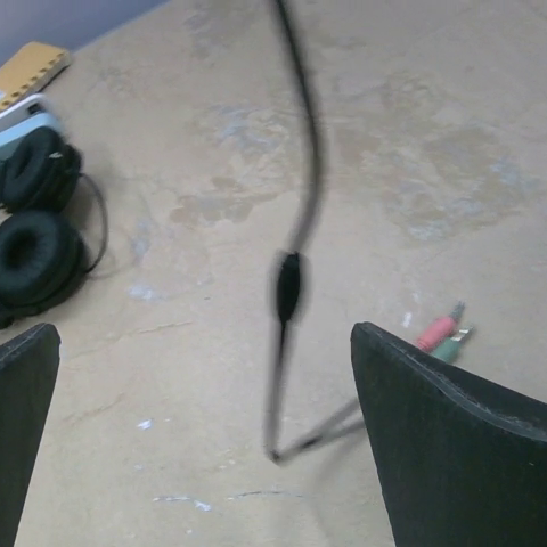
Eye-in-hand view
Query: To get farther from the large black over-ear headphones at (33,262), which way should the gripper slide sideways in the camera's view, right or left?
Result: right
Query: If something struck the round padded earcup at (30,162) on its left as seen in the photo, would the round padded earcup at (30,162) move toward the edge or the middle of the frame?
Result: the middle
